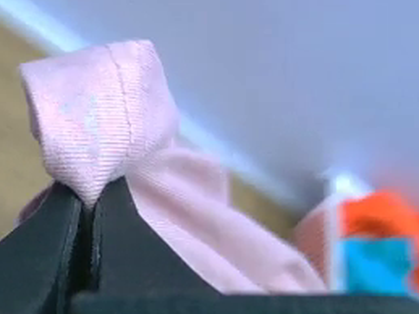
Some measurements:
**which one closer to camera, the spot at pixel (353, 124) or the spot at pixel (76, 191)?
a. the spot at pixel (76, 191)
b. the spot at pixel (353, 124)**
a

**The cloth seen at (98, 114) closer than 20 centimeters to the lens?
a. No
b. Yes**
b

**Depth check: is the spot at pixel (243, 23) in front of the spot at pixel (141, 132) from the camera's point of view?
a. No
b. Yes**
a

